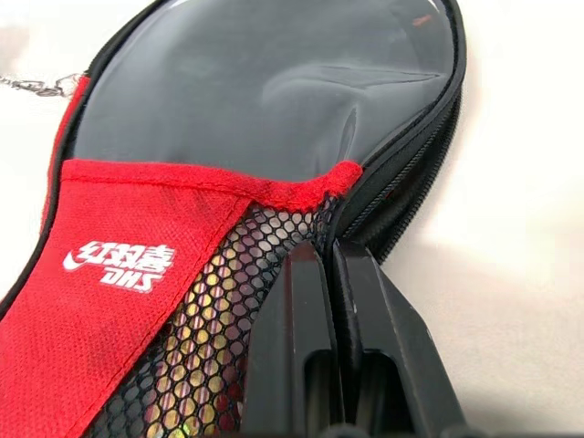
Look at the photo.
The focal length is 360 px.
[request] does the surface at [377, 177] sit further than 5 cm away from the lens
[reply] yes
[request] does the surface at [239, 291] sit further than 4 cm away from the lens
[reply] yes
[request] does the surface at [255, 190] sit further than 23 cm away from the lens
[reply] no
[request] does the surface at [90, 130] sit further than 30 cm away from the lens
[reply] no
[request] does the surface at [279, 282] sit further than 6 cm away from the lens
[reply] yes
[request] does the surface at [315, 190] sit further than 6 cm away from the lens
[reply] yes
